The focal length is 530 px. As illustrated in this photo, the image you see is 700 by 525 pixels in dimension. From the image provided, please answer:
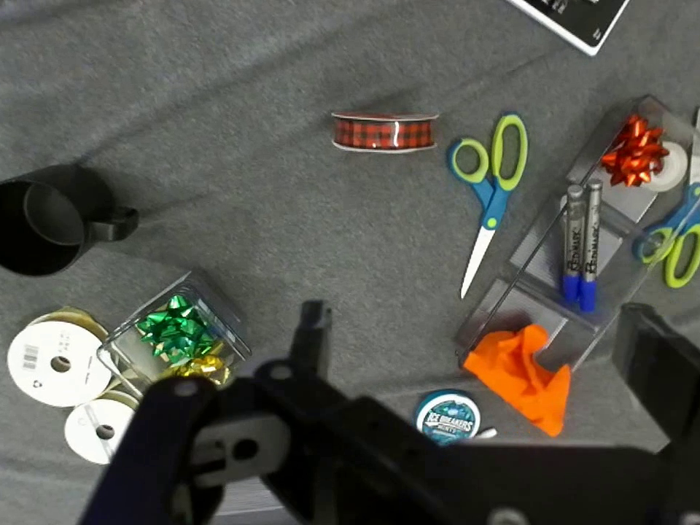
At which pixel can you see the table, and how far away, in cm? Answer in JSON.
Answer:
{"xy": [389, 253], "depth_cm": 58.6}

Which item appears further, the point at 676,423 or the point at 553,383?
the point at 553,383

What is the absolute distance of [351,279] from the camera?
1.942 feet

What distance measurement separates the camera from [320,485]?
3.85 inches

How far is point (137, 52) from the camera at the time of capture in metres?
0.506

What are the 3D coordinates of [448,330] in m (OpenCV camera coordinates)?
(0.116, 0.080, 0.625)

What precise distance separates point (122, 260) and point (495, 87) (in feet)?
1.387

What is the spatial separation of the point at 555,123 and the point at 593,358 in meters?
0.300

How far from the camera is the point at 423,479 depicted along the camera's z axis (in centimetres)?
7.7

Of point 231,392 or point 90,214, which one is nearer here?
point 231,392

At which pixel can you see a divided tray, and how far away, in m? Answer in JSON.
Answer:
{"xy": [553, 247], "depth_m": 0.602}

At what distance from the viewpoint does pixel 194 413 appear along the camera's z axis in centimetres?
10.1

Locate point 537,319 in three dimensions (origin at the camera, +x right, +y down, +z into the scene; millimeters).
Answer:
(222, 67, 625)

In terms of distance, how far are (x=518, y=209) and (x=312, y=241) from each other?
9.05 inches

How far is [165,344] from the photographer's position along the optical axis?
521 mm

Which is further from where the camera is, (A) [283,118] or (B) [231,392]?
(A) [283,118]

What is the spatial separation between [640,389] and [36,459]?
682mm

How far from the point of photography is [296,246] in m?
0.574

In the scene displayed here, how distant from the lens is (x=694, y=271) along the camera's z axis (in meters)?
0.625
